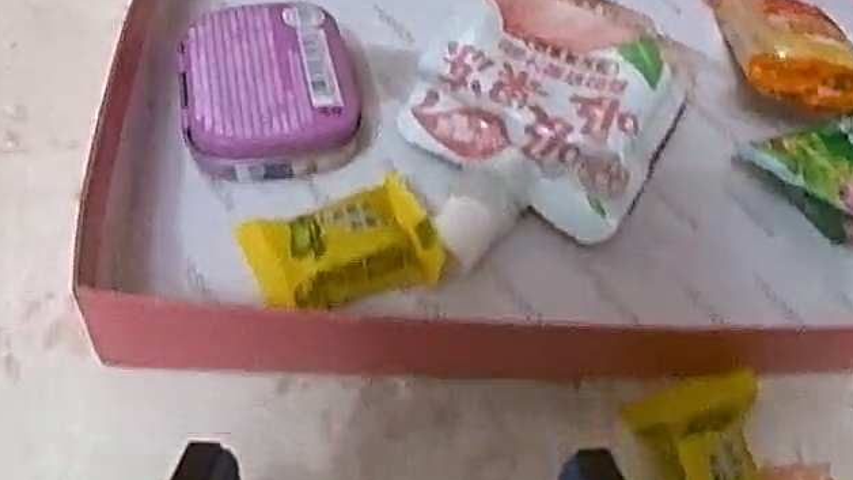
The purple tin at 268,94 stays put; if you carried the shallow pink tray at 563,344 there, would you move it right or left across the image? left
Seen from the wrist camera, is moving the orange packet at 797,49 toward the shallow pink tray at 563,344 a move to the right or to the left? left
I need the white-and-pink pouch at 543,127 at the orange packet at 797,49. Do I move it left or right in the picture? right
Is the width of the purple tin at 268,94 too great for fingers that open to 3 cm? yes
